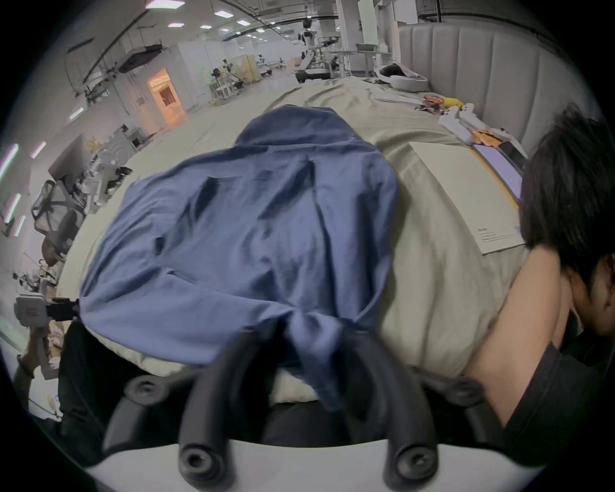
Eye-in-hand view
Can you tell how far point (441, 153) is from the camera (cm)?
21.4 centimetres
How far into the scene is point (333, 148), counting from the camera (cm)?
22.2 centimetres
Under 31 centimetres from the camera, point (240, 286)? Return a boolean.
True
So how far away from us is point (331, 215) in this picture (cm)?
16.4 centimetres
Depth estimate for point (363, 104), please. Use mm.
353 millimetres
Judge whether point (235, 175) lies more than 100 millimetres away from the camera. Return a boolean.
True
